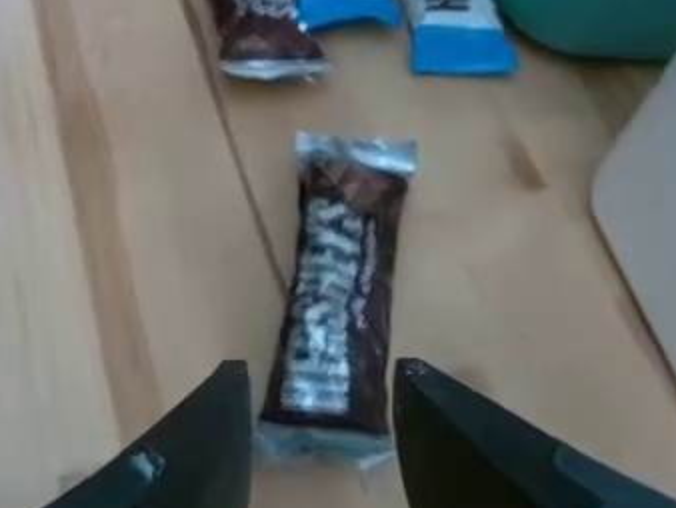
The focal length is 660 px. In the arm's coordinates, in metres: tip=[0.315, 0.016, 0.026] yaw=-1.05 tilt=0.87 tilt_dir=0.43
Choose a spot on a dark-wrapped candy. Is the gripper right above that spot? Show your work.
Dark-wrapped candy: pixel (333, 309)
Spot straight below the gripper: (316, 440)
Gap right in the picture ≈ 0.003 m
Gap up in the picture ≈ 0.028 m
Picture right, in the arm's axes = (cos(yaw), sin(yaw)) = (cos(-1.05), sin(-1.05)) = (0.498, -0.867)
Picture up, in the arm's axes = (-sin(yaw), cos(yaw)) = (0.867, 0.498)
Move = gap right * picture right + gap up * picture up = 0.003 * (0.498, -0.867) + 0.028 * (0.867, 0.498) = (0.026, 0.011) m
Goal = tip + move = (0.315, 0.016) + (0.026, 0.011) = (0.341, 0.027) m
Length of the move = sqrt(0.026^2 + 0.011^2) = 0.028 m
Lined up (within 0.02 m)? 0.028 >= 0.02, so no
